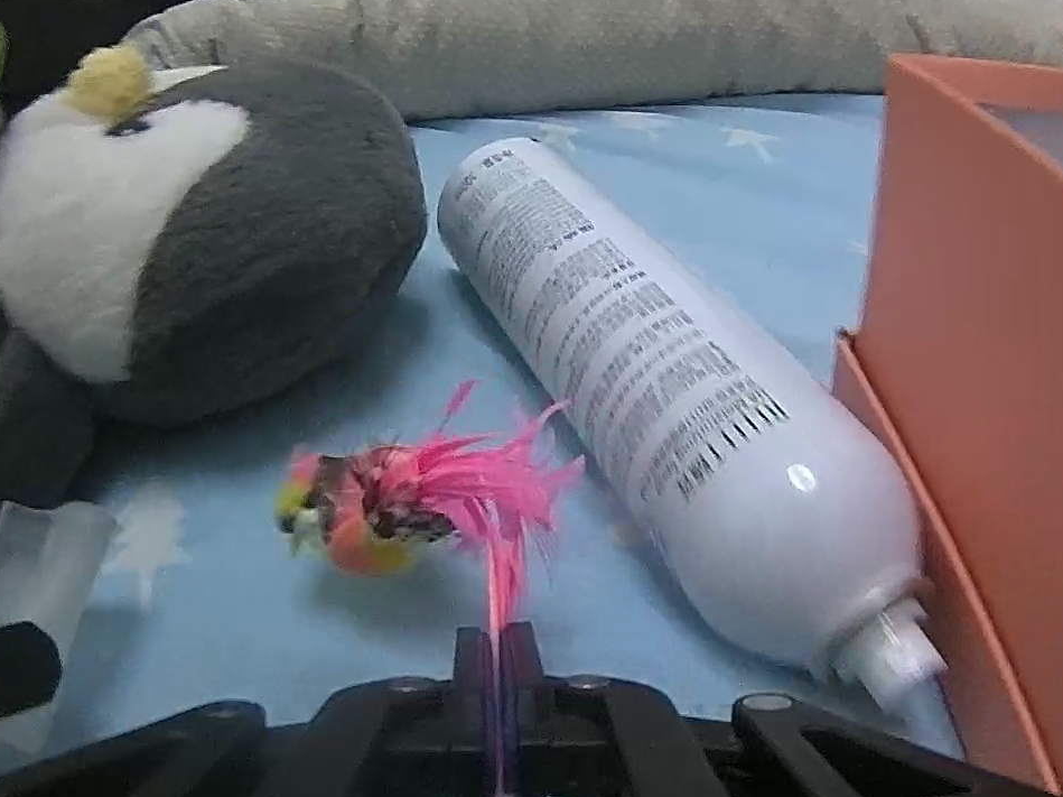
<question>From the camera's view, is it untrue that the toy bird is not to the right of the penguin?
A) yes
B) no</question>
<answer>A) yes</answer>
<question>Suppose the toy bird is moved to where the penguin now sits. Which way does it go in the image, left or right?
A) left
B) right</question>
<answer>A) left</answer>
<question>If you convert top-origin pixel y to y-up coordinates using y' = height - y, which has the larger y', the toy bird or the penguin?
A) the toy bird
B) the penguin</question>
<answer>B) the penguin</answer>
